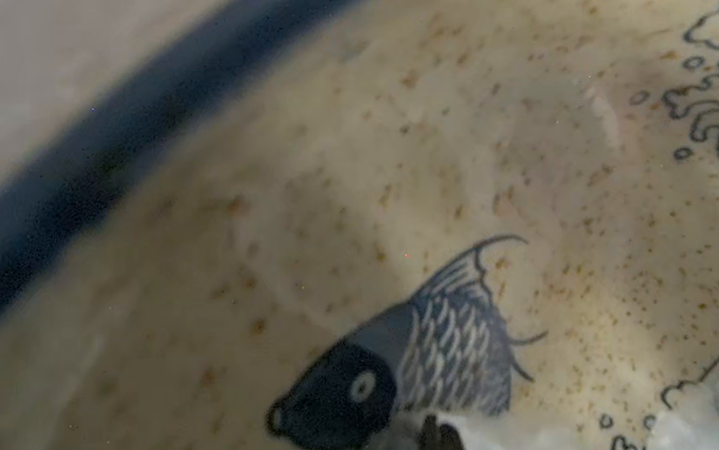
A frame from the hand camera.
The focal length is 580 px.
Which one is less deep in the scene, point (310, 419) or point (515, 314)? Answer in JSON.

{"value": "point (310, 419)"}

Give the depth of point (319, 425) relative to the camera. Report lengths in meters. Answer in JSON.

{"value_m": 0.095}

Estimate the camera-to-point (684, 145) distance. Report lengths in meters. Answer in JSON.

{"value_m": 0.114}

